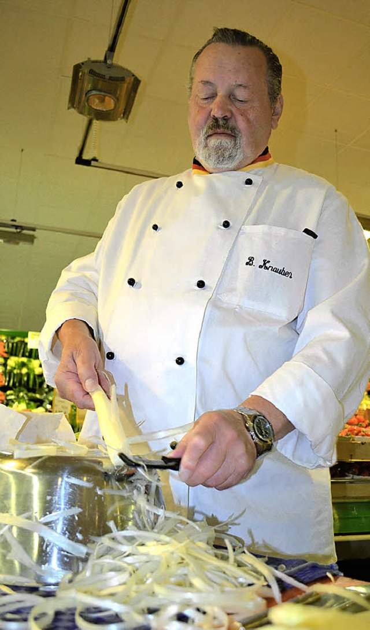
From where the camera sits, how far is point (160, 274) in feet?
5.14

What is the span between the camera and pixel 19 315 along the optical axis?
11.9m

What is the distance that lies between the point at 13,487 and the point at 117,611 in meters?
0.27

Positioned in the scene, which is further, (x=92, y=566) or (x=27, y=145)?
(x=27, y=145)

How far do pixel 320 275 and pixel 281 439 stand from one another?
1.49ft

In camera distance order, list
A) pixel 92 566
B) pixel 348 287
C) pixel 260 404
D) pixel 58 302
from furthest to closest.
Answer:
pixel 58 302 > pixel 348 287 > pixel 260 404 > pixel 92 566

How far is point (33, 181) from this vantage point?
674cm

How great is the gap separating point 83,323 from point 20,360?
22.9 ft

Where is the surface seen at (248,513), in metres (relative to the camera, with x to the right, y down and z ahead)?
(0.14, 0.44, 1.25)

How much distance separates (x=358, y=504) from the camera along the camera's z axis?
139 inches

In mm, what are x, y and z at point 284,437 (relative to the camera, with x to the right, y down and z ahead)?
(222, 273, 1255)

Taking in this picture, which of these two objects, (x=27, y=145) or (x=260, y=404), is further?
(x=27, y=145)

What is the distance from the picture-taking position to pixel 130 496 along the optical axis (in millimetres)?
852

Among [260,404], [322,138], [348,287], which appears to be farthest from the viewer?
[322,138]

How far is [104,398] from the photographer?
114cm

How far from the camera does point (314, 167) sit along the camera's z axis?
6047 millimetres

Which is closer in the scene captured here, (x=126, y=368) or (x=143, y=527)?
(x=143, y=527)

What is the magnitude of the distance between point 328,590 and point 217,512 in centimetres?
62

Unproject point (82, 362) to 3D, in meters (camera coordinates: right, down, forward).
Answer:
(-0.23, 0.11, 1.27)

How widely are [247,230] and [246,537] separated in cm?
80

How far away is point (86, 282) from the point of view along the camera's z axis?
179 centimetres

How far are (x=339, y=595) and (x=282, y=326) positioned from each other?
0.84 meters

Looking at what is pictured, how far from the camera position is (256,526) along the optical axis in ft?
4.06
